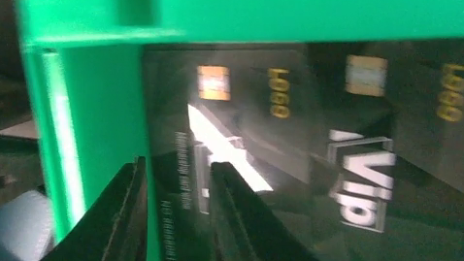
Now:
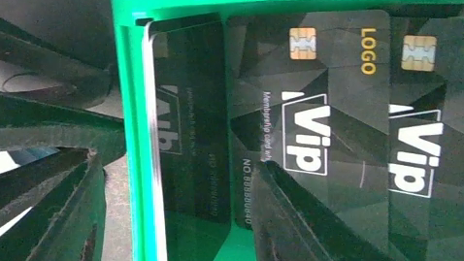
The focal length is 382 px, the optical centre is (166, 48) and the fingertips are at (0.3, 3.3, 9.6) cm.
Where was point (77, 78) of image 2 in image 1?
[0, 93]
